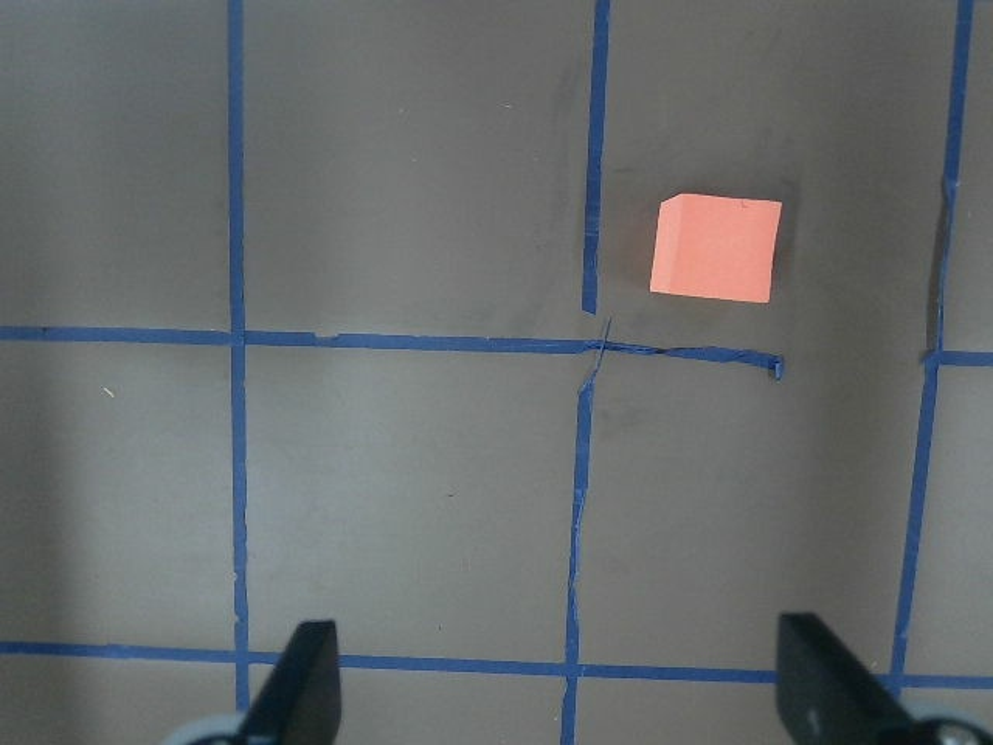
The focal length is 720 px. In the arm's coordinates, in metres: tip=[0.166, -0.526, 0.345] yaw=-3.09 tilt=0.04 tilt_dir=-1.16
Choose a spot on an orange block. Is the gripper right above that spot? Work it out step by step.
Orange block: pixel (714, 249)
Going straight down, the gripper lands at: (529, 426)
Offset right in the picture ≈ 0.110 m
Offset up in the picture ≈ 0.112 m
Picture right, in the arm's axes = (cos(yaw), sin(yaw)) = (cos(-3.09), sin(-3.09)) = (-0.999, -0.052)
Picture up, in the arm's axes = (-sin(yaw), cos(yaw)) = (0.052, -0.999)
Move = offset right × picture right + offset up × picture up = 0.110 × (-0.999, -0.052) + 0.112 × (0.052, -0.999) = (-0.104, -0.118) m
Goal = tip + move = (0.166, -0.526) + (-0.104, -0.118) = (0.062, -0.644) m
Distance to move = √((-0.104)² + (-0.118)²) = 0.157 m
Lined up (within 0.02 m)? 0.157 ≥ 0.02, so no
